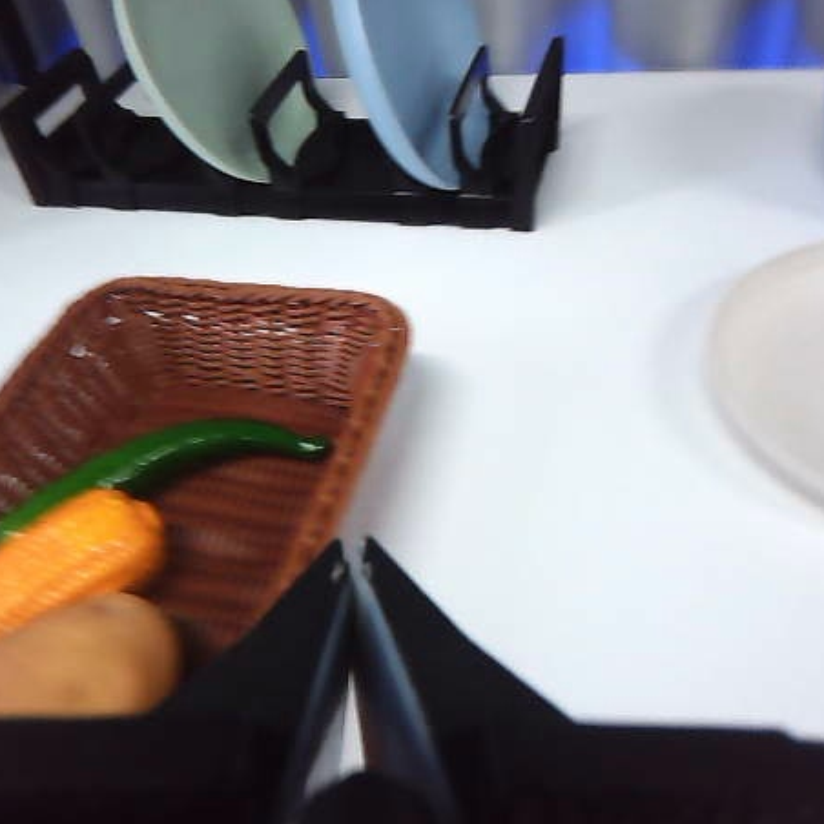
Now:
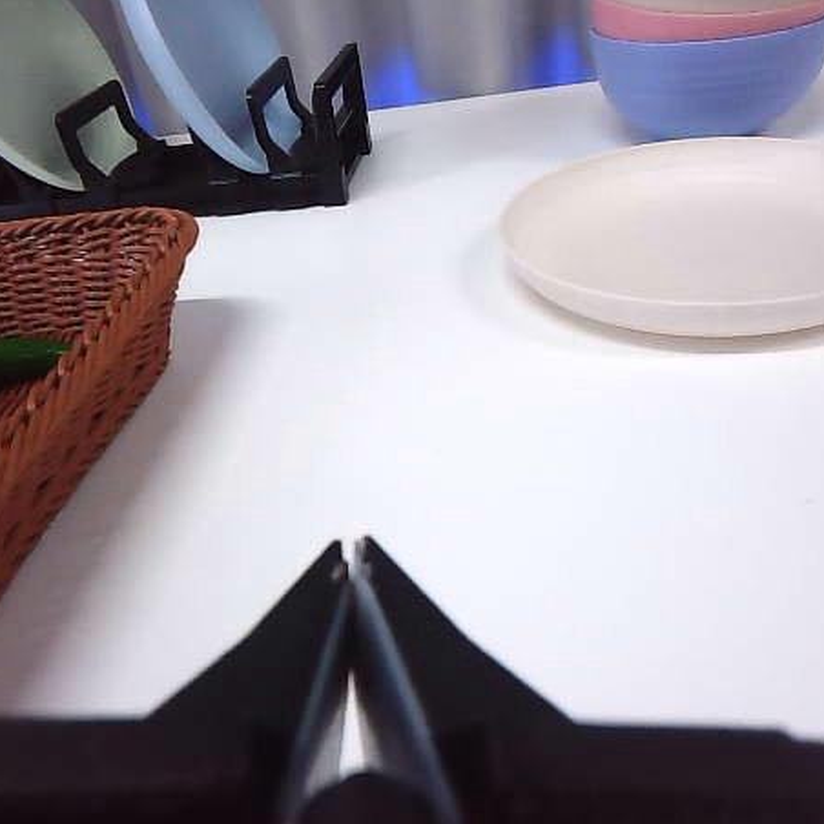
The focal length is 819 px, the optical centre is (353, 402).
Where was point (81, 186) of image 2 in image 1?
[266, 179]
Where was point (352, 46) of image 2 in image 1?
[556, 45]
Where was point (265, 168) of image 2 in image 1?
[455, 187]
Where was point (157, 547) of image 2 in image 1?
hidden
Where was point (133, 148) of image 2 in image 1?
[314, 124]
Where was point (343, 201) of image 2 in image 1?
[531, 223]
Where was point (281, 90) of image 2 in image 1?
[477, 90]
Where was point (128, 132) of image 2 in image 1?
[310, 105]
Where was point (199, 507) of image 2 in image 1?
hidden
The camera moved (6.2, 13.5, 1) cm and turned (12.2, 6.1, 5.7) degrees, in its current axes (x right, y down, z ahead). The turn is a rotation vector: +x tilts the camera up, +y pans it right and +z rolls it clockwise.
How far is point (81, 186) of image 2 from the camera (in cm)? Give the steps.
In image 1: (266, 179)
Lens distortion: small
Without the rotation = (266, 179) rotated by (-12.2, -6.1, -5.7) degrees = (168, 370)
Parallax in y = 370 - 186 = 184 px
Pixels from centre = 370 - 402 = -32 px
Depth = (focal length · move down - pixels from centre · move ahead) / parallax = (819 · 13.5 - (-32) · 1) / 184 = (11056.5 - (-32)) / 184 = 11088.5 / 184 = 60.3 cm
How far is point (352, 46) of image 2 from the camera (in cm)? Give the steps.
In image 1: (556, 45)
Lens distortion: small
Without the rotation = (556, 45) rotated by (-12.2, -6.1, -5.7) degrees = (430, 229)
Parallax in y = 229 - 46 = 183 px
Pixels from centre = 229 - 402 = -173 px
Depth = (focal length · move down - pixels from centre · move ahead) / parallax = (819 · 13.5 - (-173) · 1) / 183 = (11056.5 - (-173)) / 183 = 11229.5 / 183 = 61.4 cm
